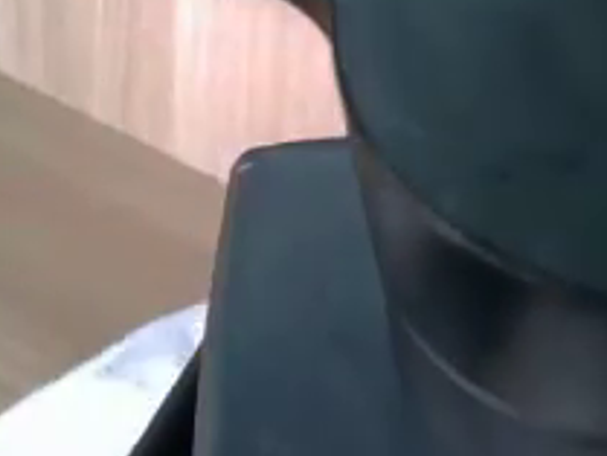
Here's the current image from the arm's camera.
Compute the depth of pixel (172, 169) in camera coordinates. Use meters. Just the number. -> 0.560
What's the camera's distance to pixel (408, 178), in meters? Just the number. -> 0.046
In this picture, how far from the camera is pixel (225, 152), in meters? Just the number. -> 0.531
What distance separates the jar at (591, 396) from the camera, in meters? Just the number. -> 0.050
pixel (18, 254) or the round black cap at (591, 50) nearer to camera -> round black cap at (591, 50)
